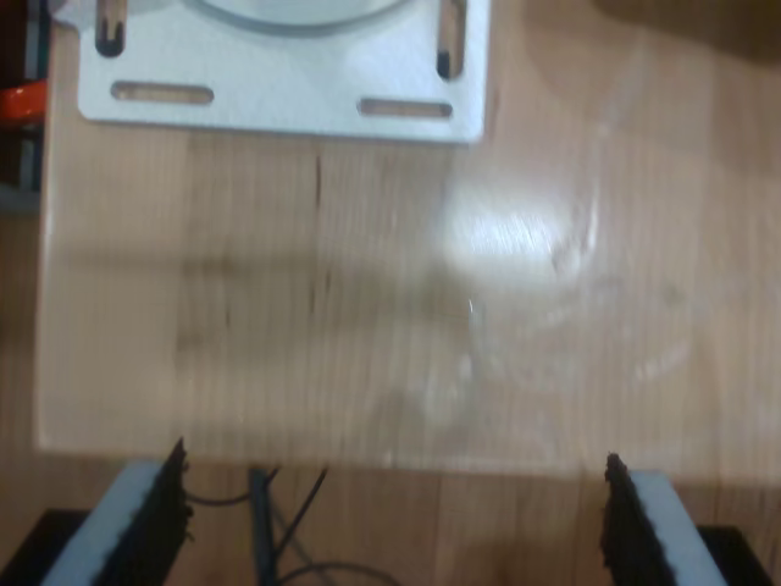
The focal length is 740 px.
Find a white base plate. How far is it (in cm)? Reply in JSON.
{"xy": [282, 73], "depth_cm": 23.5}
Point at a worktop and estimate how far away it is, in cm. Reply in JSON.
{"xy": [367, 307], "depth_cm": 24.8}
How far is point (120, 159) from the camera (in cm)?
23.7
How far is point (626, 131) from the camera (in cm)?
25.4
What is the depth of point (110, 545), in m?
0.096
